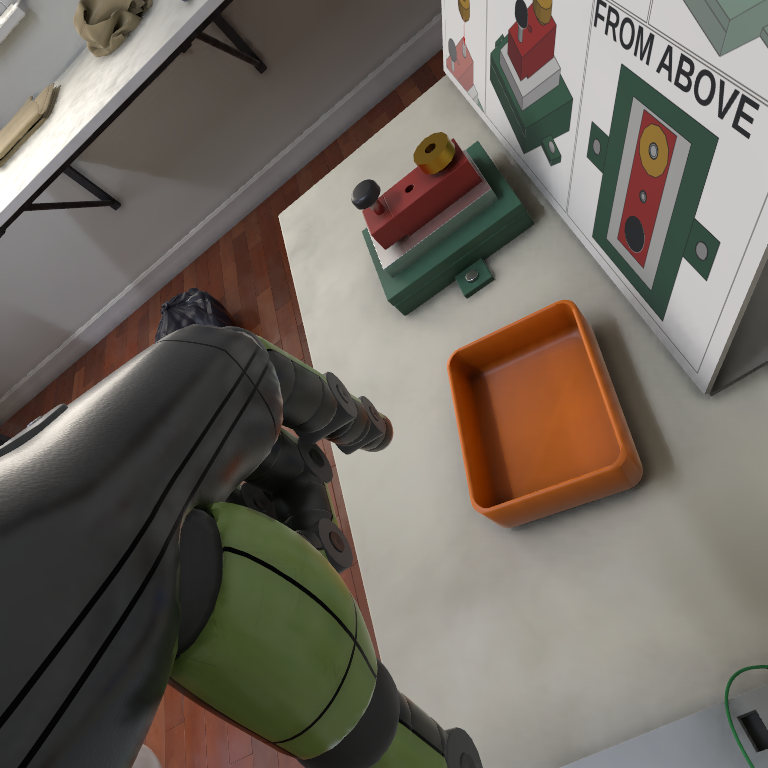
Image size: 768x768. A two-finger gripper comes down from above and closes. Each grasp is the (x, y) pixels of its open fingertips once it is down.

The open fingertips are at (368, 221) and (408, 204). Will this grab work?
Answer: Yes

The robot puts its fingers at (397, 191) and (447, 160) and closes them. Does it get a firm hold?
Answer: No

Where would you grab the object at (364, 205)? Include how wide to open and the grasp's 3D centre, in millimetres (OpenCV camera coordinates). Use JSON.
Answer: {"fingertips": [[366, 238], [409, 196]], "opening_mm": 43, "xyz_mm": [3, -121, 465]}

